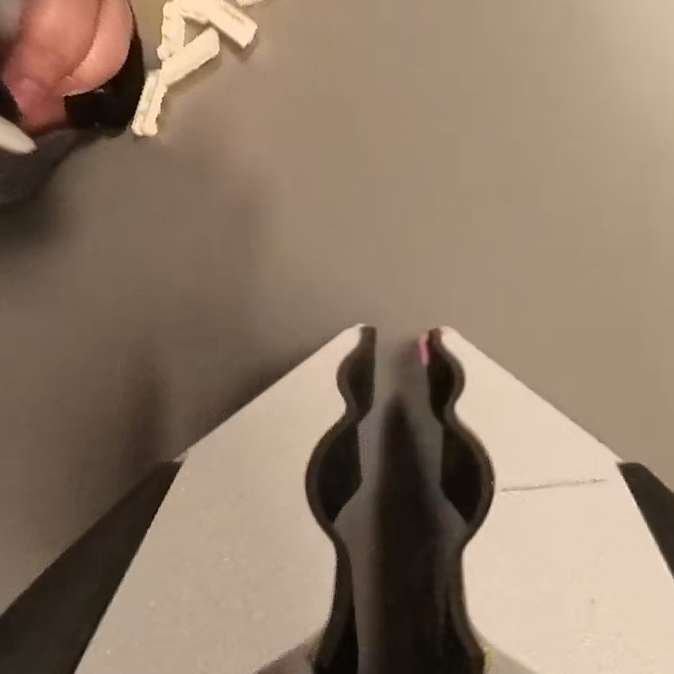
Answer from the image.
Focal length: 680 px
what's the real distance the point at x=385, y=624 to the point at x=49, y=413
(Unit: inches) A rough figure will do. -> about 6 in
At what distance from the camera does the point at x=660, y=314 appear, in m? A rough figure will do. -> about 0.13 m
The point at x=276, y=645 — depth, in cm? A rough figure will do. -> about 7 cm
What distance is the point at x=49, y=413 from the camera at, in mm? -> about 246 mm
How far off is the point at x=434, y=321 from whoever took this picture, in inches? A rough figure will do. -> about 6 in
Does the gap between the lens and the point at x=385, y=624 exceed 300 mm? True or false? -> false
